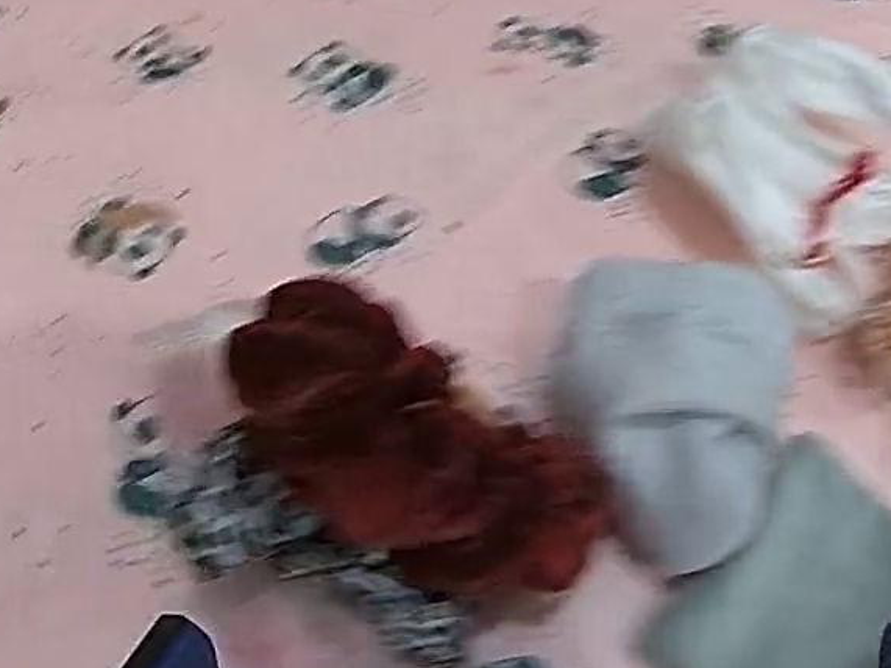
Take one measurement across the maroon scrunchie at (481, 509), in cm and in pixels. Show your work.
True span ≈ 8.4 cm
Edges: (234, 331), (577, 576)
Span in pixels = √((577 - 234)² + (576 - 331)²) = 422 px
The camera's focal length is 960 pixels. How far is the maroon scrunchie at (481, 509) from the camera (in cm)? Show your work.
Depth = focal length · true span / span in pixels = 960 · 8.4 / 422 = 19.1 cm
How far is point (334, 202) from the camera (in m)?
0.27
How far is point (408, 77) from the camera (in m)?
0.31
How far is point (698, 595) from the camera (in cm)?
21.0
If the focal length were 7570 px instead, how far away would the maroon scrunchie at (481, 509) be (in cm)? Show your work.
Depth = focal length · true span / span in pixels = 7570 · 8.4 / 422 = 150.7 cm
